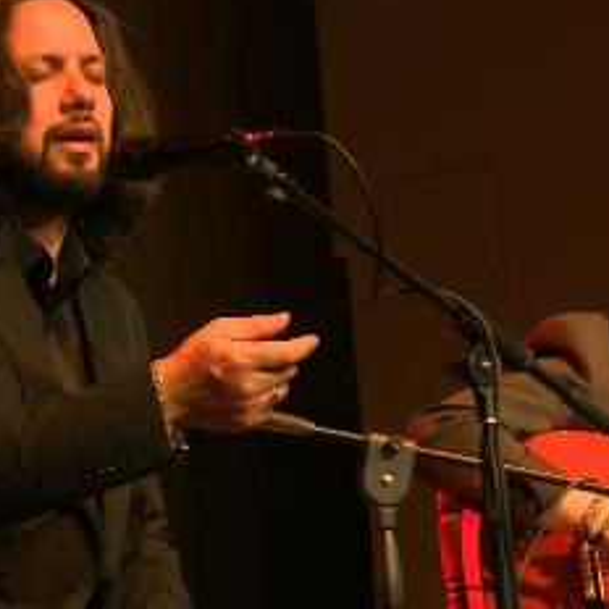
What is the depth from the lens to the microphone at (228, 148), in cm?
439.1
